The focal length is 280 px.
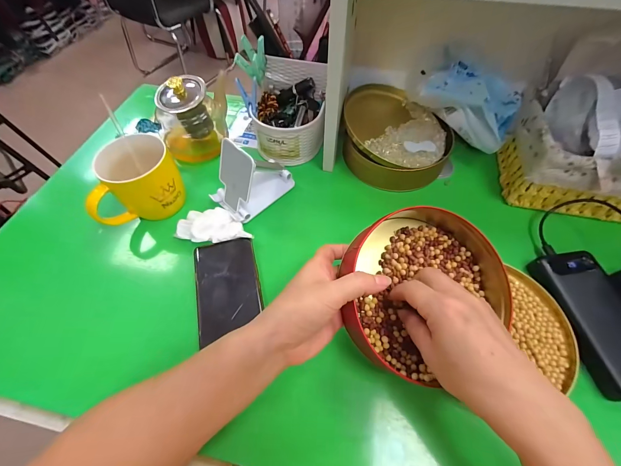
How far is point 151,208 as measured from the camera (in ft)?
1.28

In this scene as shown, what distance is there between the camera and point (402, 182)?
0.45 meters

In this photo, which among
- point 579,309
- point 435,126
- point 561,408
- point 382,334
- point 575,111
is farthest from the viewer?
point 435,126

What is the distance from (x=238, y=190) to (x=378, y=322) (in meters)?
0.24

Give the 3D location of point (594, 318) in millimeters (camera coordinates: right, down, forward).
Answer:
(311, 94, 303)

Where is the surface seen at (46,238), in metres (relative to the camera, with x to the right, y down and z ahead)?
(-0.393, 0.008, 0.411)

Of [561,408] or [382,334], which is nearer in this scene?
[561,408]

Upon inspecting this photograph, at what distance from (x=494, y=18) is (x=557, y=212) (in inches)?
11.02

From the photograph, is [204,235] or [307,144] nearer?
[204,235]

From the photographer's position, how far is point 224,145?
1.163 feet

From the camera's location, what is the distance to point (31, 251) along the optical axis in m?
0.39

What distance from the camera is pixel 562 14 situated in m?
0.33

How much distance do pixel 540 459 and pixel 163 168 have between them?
0.43 meters

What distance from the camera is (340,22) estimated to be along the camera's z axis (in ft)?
0.91

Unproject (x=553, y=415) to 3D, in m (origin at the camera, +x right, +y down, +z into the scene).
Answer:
(0.153, 0.115, 0.175)

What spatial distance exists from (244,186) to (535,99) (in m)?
0.42

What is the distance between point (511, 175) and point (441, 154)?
10.7 centimetres

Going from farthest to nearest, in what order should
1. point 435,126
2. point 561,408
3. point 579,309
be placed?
1. point 435,126
2. point 579,309
3. point 561,408

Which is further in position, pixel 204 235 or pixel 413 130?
pixel 413 130

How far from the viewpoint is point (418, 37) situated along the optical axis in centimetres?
40.2

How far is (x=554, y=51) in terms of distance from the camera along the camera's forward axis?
363mm

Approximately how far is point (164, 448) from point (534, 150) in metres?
0.52

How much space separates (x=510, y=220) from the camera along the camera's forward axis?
40.7cm
